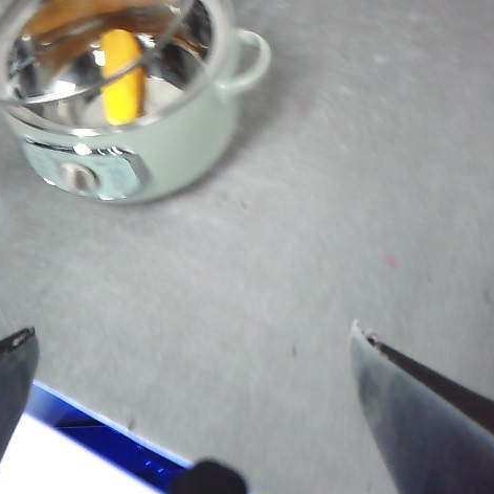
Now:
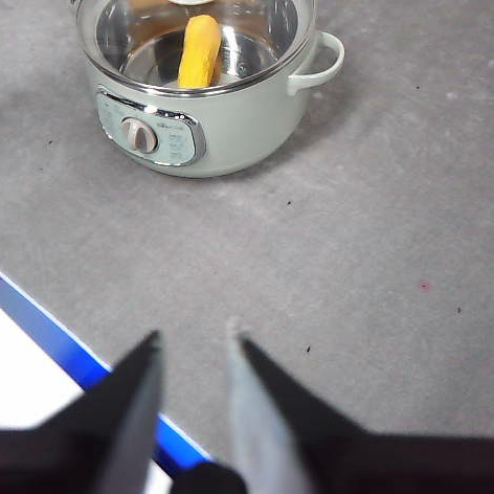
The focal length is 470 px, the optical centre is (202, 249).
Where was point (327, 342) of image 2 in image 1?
[311, 342]
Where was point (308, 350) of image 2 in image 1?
[294, 354]
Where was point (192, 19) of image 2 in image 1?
[102, 36]
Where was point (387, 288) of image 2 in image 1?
[357, 273]
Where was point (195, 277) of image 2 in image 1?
[167, 305]
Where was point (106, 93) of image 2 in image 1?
[33, 142]
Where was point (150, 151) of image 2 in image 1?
[93, 189]
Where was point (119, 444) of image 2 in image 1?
on the gripper
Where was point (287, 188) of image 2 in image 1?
[239, 191]
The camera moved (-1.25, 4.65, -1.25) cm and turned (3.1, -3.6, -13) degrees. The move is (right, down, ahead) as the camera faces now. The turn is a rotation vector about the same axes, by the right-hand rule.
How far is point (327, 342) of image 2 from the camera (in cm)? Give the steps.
In image 1: (311, 342)
Lens distortion: small
Corrected for the turn = (311, 342) rotated by (-3.1, 3.6, 13) degrees = (317, 397)
Shift in y = 397 - 342 = 55 px
Pixels from centre = 397 - 249 = 148 px
Depth = (focal length · move down - pixels from centre · move ahead) / shift = (470 · 4.65 - 148 · (-1.25)) / 55 = (2185.5 - (-185)) / 55 = 2370.5 / 55 = 43.1 cm
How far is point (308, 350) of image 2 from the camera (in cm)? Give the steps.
In image 1: (294, 354)
Lens distortion: small
Corrected for the turn = (294, 354) rotated by (-3.1, 3.6, 13) degrees = (297, 404)
Shift in y = 404 - 350 = 54 px
Pixels from centre = 404 - 249 = 155 px
Depth = (focal length · move down - pixels from centre · move ahead) / shift = (470 · 4.65 - 155 · (-1.25)) / 54 = (2185.5 - (-193.75)) / 54 = 2379.25 / 54 = 44.1 cm
